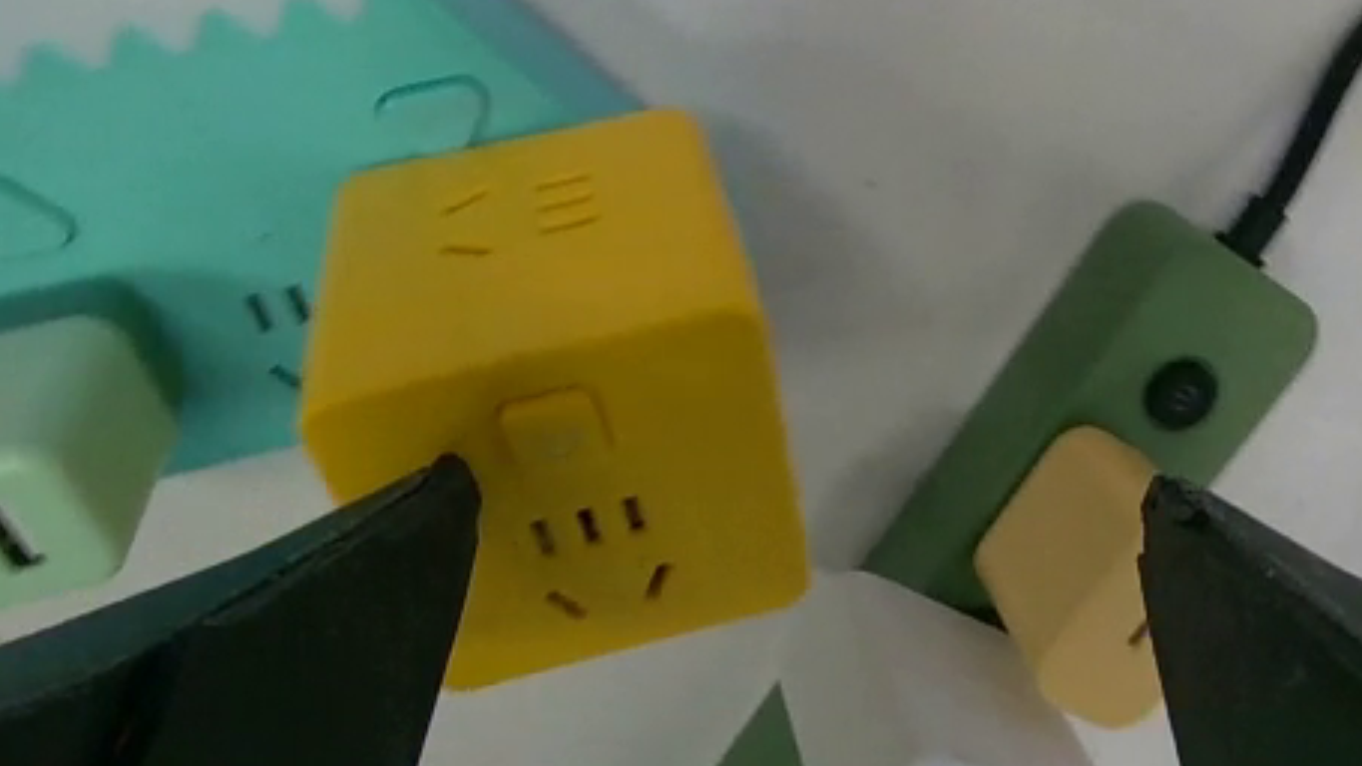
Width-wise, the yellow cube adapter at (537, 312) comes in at 6.0 centimeters.
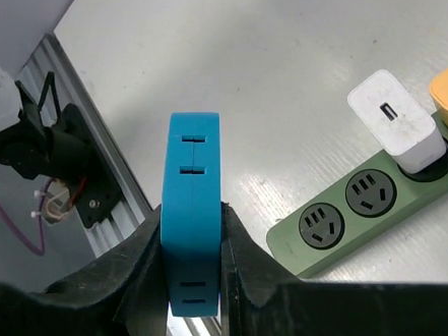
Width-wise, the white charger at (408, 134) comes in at 3.1 centimeters.
